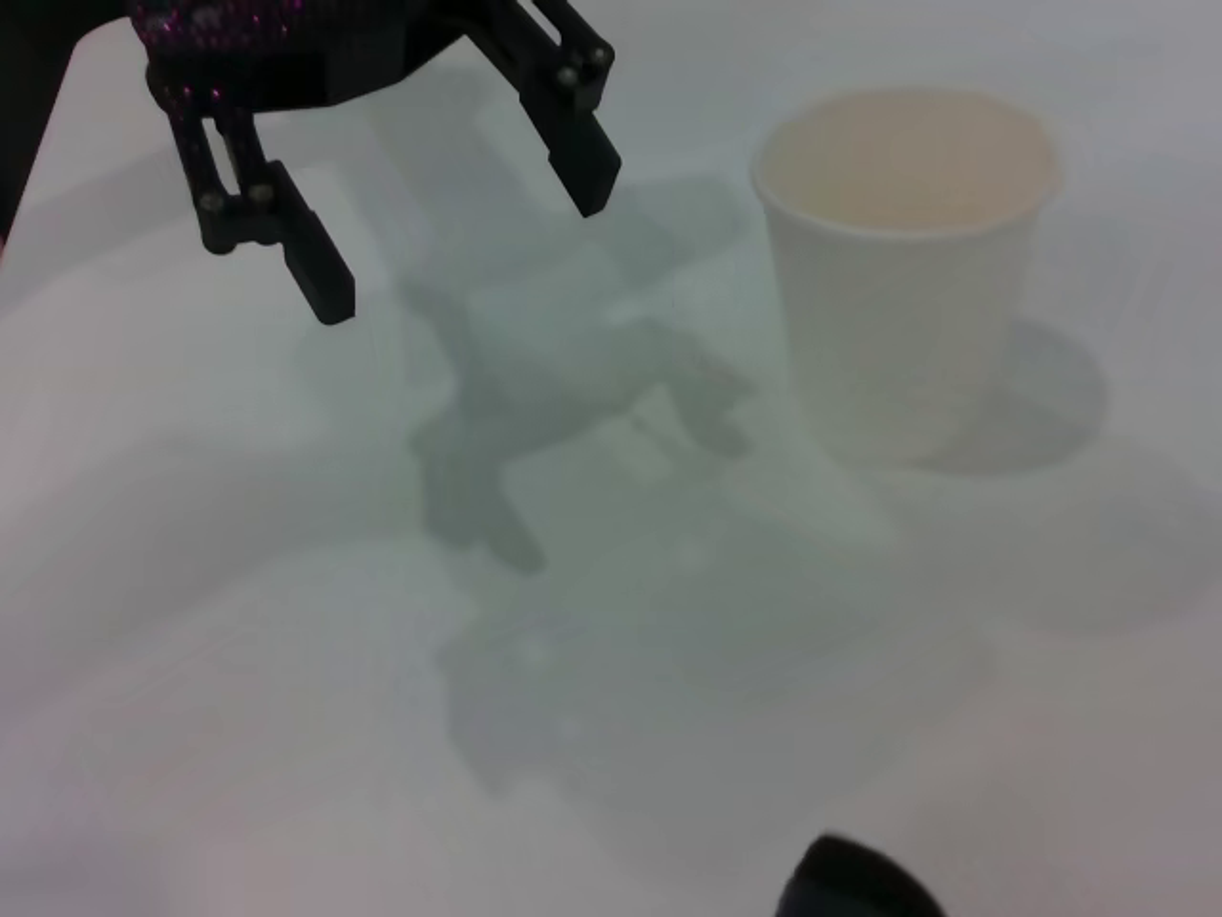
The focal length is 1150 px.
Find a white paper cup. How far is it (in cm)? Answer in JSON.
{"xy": [902, 195], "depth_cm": 31.7}
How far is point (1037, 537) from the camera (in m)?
0.31
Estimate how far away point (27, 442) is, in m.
0.38
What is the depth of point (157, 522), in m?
0.35
